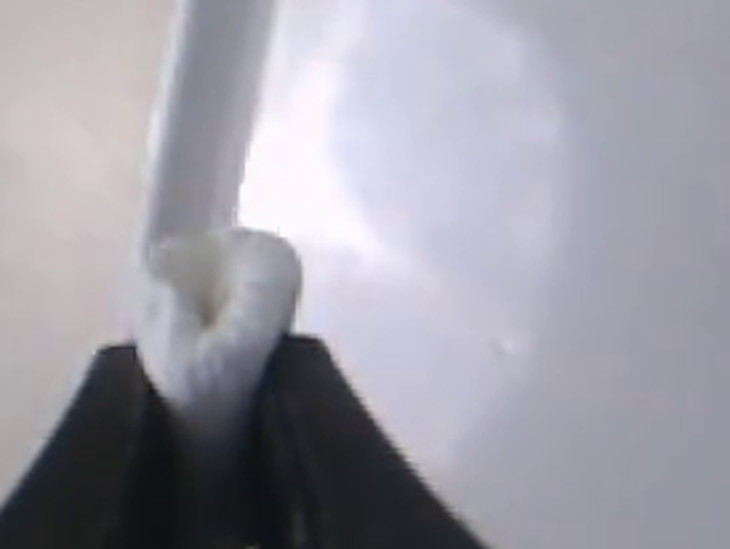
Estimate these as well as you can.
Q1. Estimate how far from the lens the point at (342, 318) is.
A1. 0.232 meters

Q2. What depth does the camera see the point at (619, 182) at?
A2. 0.204 meters

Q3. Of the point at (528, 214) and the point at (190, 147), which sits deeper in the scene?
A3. The point at (190, 147)

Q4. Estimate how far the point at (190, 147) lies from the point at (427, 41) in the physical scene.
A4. 0.051 meters

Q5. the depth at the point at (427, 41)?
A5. 0.223 meters

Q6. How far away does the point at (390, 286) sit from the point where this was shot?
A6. 0.227 meters

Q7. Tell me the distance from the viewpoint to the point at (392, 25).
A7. 0.227 meters

